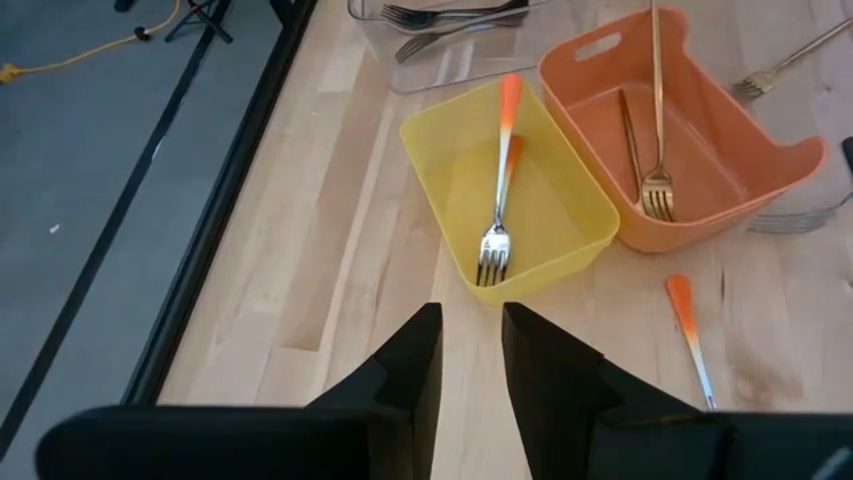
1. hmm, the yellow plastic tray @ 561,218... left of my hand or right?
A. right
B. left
A
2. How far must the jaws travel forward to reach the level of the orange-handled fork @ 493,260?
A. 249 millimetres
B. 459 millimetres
A
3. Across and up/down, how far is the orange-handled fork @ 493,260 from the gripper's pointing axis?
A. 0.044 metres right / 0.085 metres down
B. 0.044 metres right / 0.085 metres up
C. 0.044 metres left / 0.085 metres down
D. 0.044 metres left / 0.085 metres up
A
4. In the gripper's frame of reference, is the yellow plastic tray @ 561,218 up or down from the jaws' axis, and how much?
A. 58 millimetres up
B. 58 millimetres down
B
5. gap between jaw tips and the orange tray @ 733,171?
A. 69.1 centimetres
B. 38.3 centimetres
B
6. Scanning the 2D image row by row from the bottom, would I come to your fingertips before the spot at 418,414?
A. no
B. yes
A
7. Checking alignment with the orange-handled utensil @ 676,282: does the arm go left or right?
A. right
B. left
A
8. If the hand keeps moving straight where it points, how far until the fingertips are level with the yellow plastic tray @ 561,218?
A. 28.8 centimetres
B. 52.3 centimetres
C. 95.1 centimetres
A
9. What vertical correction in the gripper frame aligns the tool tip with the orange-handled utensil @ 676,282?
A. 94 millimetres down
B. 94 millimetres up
A
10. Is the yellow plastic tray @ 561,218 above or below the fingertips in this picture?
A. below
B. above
B
